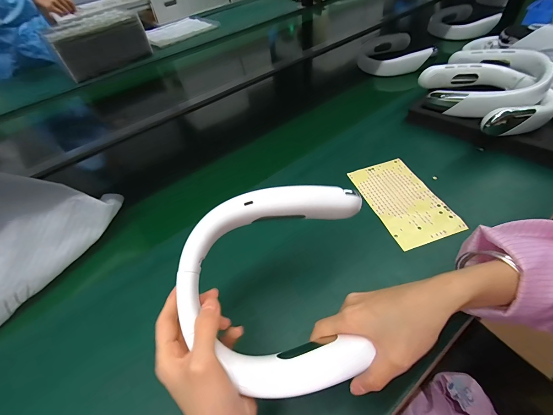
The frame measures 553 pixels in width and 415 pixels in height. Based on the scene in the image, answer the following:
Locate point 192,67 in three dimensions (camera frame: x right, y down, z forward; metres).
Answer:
(-0.485, -0.811, 1.543)

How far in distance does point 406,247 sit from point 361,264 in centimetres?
7.4

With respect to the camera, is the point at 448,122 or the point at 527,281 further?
the point at 448,122

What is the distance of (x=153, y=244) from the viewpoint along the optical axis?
54.6cm

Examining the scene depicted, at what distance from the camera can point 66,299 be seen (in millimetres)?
457

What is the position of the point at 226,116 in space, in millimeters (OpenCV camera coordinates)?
(-354, -641, 1878)

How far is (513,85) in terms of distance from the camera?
0.578 metres

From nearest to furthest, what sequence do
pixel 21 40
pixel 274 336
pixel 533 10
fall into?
pixel 274 336 → pixel 533 10 → pixel 21 40

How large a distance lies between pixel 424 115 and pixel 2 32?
5.092ft

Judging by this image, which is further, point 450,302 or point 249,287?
point 249,287

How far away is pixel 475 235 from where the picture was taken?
0.953ft

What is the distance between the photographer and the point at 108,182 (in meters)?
1.560

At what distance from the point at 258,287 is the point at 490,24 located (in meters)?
1.043

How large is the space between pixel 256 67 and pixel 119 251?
5.248ft

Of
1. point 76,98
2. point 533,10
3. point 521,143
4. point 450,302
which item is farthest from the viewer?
point 76,98

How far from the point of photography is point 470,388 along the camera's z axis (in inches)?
17.27

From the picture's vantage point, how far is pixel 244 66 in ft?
5.619

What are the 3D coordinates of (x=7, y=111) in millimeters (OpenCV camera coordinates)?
(-1059, -379, 1046)

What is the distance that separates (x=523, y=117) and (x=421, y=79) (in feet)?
0.727

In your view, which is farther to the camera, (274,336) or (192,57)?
(192,57)

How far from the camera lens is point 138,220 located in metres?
0.589

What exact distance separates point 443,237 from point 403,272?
9.0 centimetres

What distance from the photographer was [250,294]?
1.233 feet
